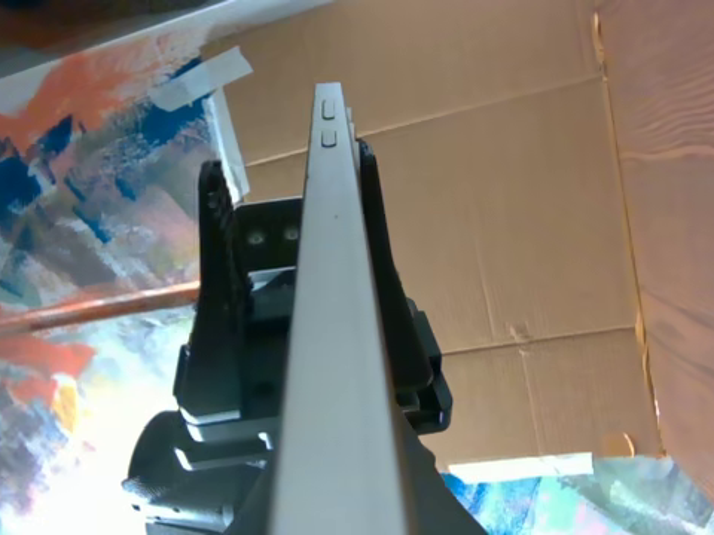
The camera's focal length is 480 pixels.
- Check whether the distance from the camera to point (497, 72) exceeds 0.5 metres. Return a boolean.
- True
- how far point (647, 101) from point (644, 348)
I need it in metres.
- 0.382 metres
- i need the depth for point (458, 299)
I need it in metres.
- 0.820 metres
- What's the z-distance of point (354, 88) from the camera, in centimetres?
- 78.9 centimetres
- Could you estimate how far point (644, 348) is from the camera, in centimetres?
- 77.0 centimetres
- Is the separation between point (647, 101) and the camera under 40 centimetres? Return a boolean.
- False
